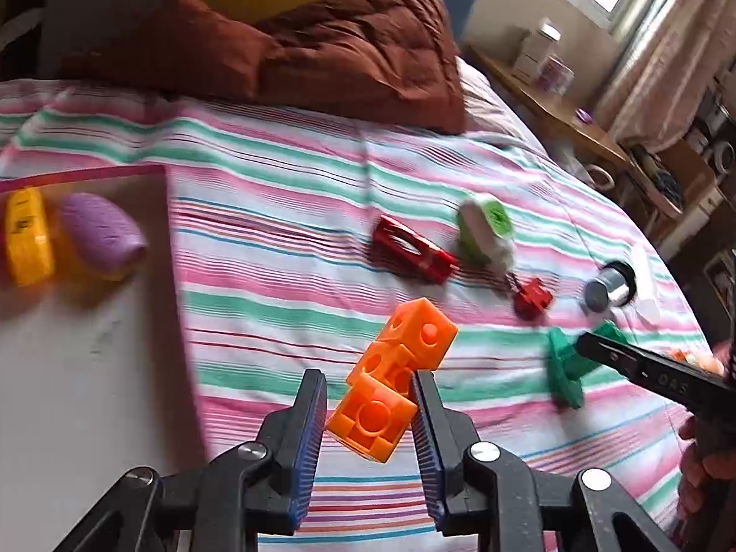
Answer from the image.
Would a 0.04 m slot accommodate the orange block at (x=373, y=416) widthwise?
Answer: Yes
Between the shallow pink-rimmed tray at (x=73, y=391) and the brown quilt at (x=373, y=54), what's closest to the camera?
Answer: shallow pink-rimmed tray
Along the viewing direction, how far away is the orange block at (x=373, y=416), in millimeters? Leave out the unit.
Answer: 107
